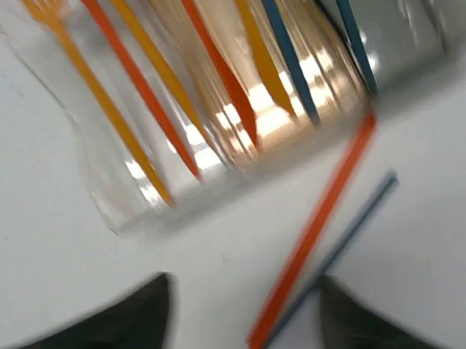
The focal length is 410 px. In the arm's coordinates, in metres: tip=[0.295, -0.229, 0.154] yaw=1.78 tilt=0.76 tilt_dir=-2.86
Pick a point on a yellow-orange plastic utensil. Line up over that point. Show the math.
Yellow-orange plastic utensil: pixel (39, 5)
Spot straight below the gripper: (267, 235)
Offset right in the image ≈ -0.126 m
Offset up in the image ≈ 0.137 m
Image right, in the arm's axes = (cos(yaw), sin(yaw)) = (cos(1.78), sin(1.78)) = (-0.208, 0.978)
Image up, in the arm's axes = (-sin(yaw), cos(yaw)) = (-0.978, -0.208)
Move = offset right × image right + offset up × image up = -0.126 × (-0.208, 0.978) + 0.137 × (-0.978, -0.208) = (-0.108, -0.152) m
Goal = tip + move = (0.295, -0.229) + (-0.108, -0.152) = (0.187, -0.381) m
Length of the move = √((-0.108)² + (-0.152)²) = 0.186 m
Lined up before the move (within 0.02 m)? 0.186 ≥ 0.02, so no
